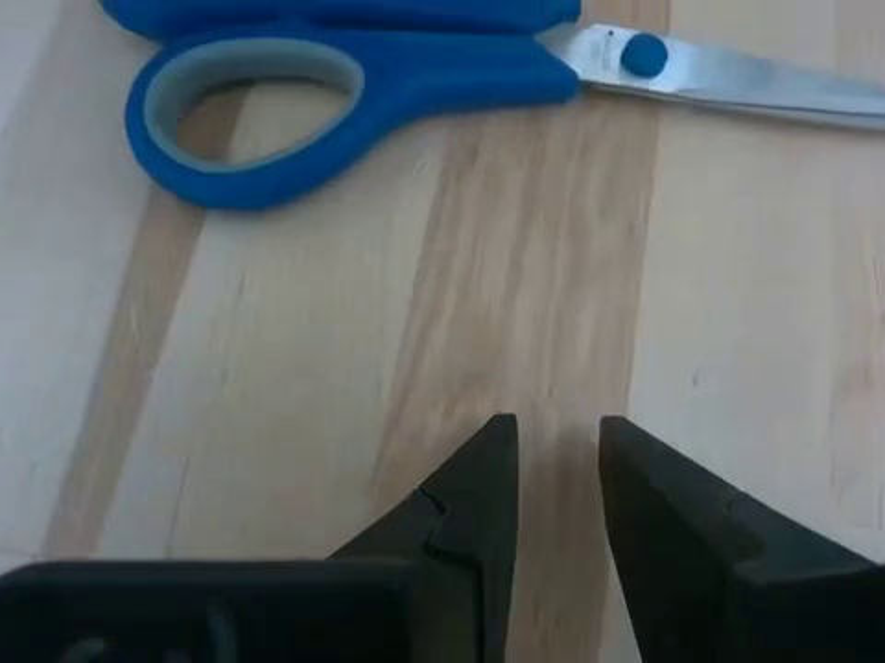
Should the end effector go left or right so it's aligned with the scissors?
left
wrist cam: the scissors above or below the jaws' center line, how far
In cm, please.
6.6 cm up
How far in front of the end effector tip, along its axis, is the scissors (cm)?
4.3 cm
